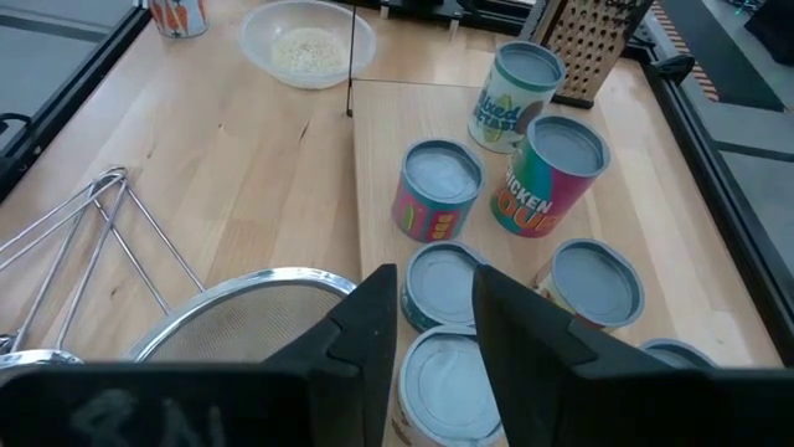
The physical length of the can located at (442,175) comes to roughly eight centimetres.
Edge to edge, the can located at (442,175) spans six centimetres.
distance from the strainer located at (252,314) to the can located at (442,175) is roughly eighteen centimetres
